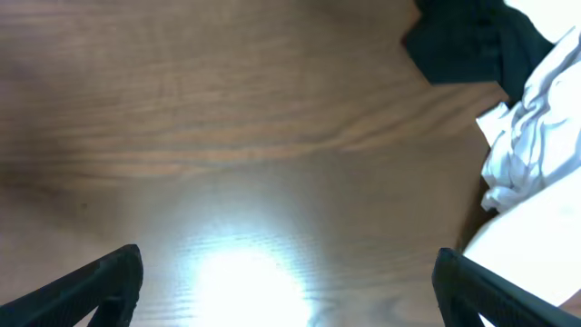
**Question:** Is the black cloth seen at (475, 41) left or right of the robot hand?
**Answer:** Right.

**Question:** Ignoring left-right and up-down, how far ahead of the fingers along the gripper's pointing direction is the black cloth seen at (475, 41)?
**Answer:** Approx. 26.5 cm.

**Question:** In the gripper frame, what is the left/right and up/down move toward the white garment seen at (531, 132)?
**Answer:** Right 24.8 cm, down 2.5 cm.

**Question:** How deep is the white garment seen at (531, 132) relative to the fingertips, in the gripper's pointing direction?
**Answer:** Approx. 21.4 cm.

